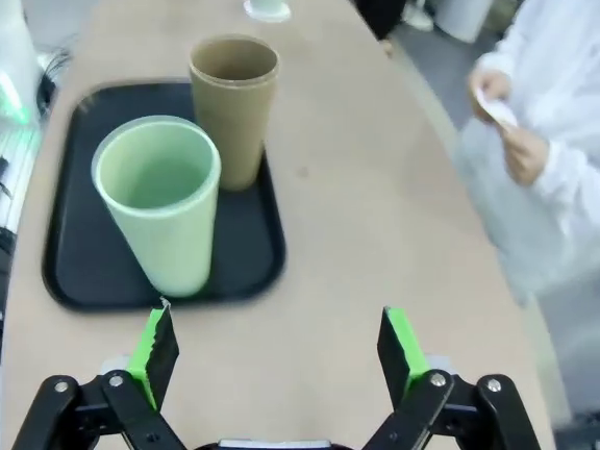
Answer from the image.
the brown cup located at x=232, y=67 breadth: 7.2 cm
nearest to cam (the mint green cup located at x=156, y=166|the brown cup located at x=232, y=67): the mint green cup
